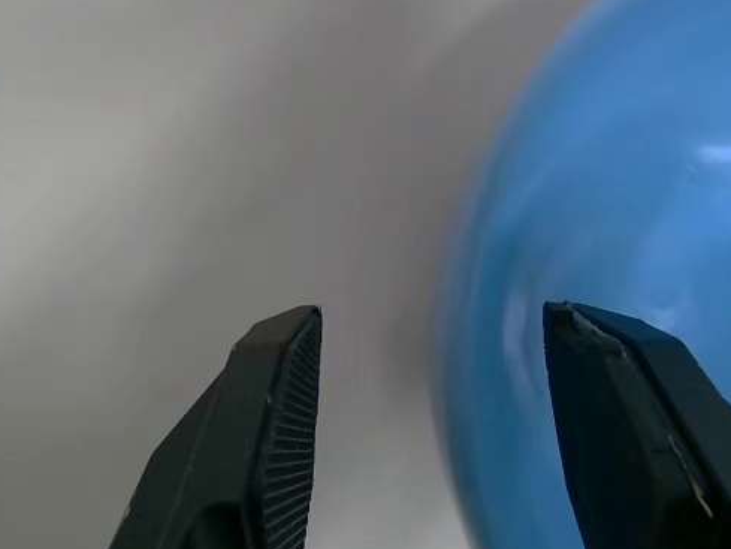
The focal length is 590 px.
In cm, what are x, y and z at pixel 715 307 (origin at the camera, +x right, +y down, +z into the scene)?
(7.8, 0.7, 12.9)

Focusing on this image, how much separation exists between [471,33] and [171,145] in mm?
72

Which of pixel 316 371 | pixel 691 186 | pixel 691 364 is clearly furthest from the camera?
pixel 691 186

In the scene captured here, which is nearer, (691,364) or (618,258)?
(691,364)

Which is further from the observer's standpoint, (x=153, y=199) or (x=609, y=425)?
(x=153, y=199)

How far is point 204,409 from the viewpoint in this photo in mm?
70

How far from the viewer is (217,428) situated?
0.07 meters

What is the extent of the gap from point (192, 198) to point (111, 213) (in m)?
0.02

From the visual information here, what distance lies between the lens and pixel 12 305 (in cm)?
11.1

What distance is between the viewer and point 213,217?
0.12 meters

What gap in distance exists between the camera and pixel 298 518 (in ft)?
0.25

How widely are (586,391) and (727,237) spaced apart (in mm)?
76

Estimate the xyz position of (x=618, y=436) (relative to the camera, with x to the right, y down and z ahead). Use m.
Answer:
(0.030, 0.019, 0.068)

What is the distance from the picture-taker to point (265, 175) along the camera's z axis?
125 mm

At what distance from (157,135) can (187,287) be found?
31 mm

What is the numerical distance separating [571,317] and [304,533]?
0.165 feet

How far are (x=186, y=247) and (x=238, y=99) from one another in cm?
3.3

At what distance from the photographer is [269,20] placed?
0.13 metres

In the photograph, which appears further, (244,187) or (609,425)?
(244,187)

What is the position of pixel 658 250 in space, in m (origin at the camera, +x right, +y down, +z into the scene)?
(0.063, -0.005, 0.125)

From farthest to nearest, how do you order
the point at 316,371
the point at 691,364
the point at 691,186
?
1. the point at 691,186
2. the point at 316,371
3. the point at 691,364

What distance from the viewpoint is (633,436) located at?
0.212 feet

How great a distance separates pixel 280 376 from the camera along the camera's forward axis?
7.5cm
